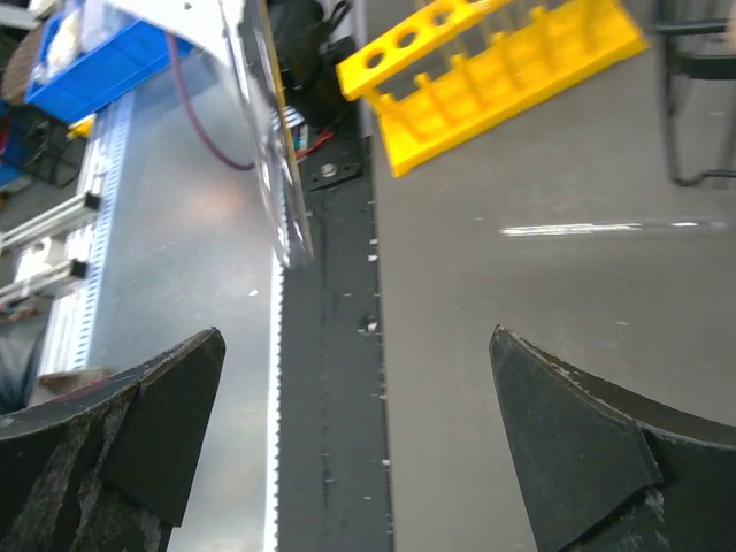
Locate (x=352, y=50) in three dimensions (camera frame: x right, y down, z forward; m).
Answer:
(-0.018, -0.272, 0.530)

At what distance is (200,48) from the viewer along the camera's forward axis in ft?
2.389

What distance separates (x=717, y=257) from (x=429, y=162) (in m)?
0.245

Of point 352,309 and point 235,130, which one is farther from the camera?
point 235,130

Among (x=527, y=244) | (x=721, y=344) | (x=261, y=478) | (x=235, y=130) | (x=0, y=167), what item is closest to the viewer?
(x=721, y=344)

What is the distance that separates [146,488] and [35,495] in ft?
0.117

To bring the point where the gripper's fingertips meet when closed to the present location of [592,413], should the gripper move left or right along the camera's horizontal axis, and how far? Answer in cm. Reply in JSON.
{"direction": "right", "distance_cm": 4.6}

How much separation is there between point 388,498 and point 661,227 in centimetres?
29.4

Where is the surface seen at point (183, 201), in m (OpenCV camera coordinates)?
(-0.257, -0.109, 0.625)

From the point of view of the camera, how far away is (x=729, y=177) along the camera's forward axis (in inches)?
12.14

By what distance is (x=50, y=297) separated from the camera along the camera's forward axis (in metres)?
0.739

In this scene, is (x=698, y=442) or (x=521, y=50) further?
(x=521, y=50)

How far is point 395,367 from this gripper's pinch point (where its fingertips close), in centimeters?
25.4

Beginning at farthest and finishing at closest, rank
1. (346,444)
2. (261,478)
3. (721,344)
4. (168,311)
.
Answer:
(168,311), (261,478), (346,444), (721,344)

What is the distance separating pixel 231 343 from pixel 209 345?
14.95 inches

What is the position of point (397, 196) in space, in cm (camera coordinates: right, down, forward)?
(2.9, -8.3, 44.7)

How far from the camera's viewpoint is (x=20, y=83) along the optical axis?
5.083ft

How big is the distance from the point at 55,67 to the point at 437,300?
2.693ft

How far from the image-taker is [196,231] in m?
0.590

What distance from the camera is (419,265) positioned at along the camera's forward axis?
0.413 m

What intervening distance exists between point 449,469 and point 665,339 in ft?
0.591

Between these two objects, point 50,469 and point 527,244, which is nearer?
point 50,469

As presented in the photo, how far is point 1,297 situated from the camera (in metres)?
0.772

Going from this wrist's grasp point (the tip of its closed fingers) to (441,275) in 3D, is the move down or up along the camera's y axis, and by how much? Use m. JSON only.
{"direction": "up", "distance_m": 0.024}

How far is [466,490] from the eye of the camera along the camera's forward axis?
0.337m

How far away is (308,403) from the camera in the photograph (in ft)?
1.396

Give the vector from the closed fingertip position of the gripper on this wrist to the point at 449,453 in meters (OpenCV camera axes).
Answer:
(0.067, 0.116, 0.202)
